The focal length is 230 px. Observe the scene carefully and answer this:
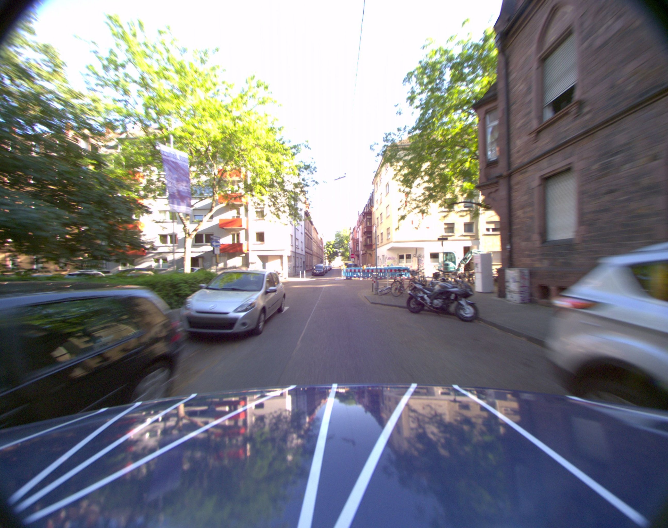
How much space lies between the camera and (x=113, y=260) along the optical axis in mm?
9885

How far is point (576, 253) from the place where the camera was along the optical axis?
6.24 metres

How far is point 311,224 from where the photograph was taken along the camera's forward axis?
5411cm

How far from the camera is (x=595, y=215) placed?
226 inches

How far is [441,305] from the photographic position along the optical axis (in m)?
6.62

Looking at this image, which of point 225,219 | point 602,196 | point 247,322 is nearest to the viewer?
point 247,322

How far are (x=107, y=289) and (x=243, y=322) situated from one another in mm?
4028

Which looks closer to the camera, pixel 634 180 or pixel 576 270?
pixel 634 180

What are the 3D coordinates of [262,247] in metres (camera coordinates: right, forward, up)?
(-8.38, 26.90, 2.17)

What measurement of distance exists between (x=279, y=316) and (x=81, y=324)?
6.10m

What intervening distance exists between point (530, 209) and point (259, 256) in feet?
81.0

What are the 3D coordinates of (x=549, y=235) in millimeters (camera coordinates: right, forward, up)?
(6533, 7162, 957)

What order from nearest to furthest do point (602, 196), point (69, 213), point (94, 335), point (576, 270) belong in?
point (94, 335)
point (602, 196)
point (576, 270)
point (69, 213)

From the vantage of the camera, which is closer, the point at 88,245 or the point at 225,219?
the point at 88,245

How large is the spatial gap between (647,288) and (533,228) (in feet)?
24.1

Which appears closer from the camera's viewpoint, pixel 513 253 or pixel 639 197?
pixel 639 197

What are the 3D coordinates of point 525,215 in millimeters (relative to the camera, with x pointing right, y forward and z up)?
(6362, 7829, 1699)

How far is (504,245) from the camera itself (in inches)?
341

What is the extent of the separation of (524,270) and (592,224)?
97.2 inches

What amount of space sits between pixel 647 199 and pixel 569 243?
1.91 m

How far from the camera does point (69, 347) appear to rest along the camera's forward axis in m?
2.08

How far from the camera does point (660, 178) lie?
4548mm

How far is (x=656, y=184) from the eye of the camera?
4608mm
